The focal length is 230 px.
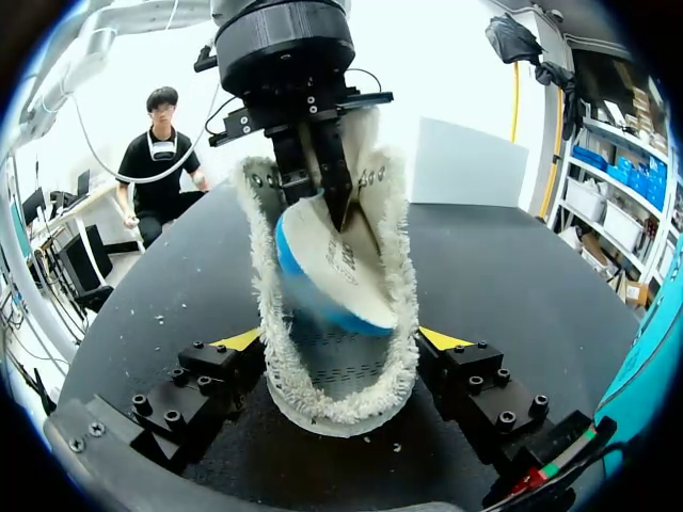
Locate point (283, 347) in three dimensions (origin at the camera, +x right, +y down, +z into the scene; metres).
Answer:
(-0.023, 0.037, 0.081)

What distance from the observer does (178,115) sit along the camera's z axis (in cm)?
105.3

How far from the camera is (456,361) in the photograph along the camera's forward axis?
0.223ft

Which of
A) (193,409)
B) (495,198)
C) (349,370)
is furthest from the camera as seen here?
(495,198)

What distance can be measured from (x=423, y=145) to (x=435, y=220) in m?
0.117

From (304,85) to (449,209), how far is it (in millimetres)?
301

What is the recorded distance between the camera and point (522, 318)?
13.9cm

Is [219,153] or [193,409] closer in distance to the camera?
[193,409]

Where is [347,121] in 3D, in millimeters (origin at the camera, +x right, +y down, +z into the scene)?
(4, -100, 149)

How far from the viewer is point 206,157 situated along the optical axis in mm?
1305

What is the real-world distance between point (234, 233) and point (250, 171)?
0.493 ft

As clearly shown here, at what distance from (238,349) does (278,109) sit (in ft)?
0.466

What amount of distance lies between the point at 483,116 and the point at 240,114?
144.7 centimetres

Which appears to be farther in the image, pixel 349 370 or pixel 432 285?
pixel 432 285

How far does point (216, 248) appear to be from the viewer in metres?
0.220

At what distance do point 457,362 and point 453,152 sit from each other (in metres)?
0.343

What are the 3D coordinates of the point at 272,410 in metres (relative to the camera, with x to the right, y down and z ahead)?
(-0.036, 0.081, 0.092)

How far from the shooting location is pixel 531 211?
4.978 feet

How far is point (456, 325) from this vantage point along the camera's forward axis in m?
0.141

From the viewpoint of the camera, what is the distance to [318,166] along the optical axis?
0.525 feet

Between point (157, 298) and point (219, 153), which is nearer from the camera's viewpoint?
point (157, 298)

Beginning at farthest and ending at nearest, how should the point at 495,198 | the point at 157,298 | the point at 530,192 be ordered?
1. the point at 530,192
2. the point at 495,198
3. the point at 157,298

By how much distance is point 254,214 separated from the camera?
0.109 metres
